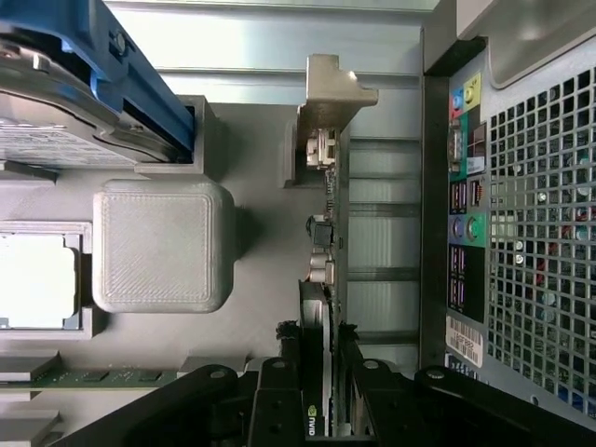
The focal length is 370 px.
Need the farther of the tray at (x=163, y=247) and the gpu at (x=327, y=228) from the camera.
The gpu.

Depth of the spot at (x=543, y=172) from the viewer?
13.6 centimeters, roughly.

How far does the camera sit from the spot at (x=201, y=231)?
Looks like 7.6 centimeters.

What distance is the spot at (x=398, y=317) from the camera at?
Roughly 22.7 centimeters from the viewpoint.

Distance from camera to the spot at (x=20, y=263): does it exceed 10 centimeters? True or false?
true

